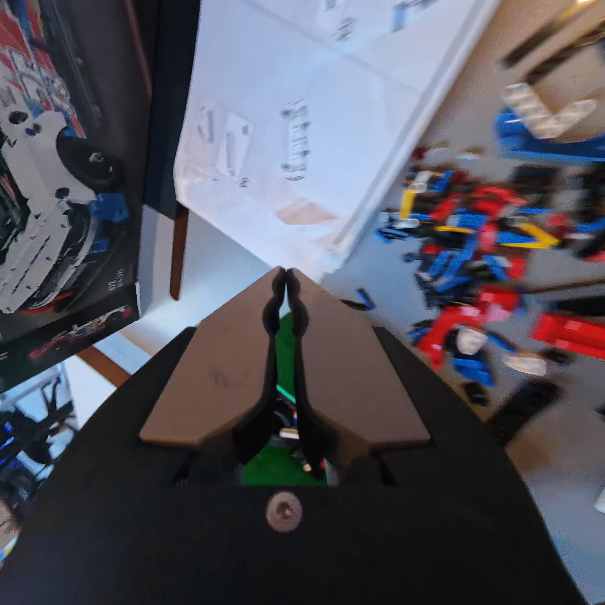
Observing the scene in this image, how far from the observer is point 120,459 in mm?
59

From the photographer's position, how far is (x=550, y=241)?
21.6 cm

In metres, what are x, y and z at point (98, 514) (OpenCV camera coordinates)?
(-0.035, 0.037, 0.051)

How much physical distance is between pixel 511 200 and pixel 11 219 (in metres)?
0.40

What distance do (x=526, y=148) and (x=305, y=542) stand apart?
23.9 centimetres

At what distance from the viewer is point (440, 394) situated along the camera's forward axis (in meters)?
0.08

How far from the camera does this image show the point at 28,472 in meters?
2.90

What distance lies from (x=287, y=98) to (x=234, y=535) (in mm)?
268

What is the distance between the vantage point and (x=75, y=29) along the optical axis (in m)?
0.22

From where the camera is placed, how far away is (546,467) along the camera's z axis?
296 mm

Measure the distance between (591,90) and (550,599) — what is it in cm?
24.7

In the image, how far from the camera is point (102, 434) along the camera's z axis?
6.3 centimetres

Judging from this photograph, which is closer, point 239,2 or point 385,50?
point 385,50

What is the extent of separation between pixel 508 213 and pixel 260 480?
38.0cm

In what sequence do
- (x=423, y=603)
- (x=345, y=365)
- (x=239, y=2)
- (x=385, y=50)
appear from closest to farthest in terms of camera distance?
(x=423, y=603), (x=345, y=365), (x=385, y=50), (x=239, y=2)

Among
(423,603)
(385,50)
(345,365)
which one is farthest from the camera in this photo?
(385,50)

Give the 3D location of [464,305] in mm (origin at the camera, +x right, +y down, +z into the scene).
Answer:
(130, 3, 255)

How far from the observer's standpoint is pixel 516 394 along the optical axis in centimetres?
27.4

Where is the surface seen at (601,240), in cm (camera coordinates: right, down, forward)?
(18.8, -3.9, 20.3)

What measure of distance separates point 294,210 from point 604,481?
358 millimetres

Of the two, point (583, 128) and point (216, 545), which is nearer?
point (216, 545)

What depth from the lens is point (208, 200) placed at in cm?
32.1

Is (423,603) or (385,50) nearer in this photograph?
(423,603)
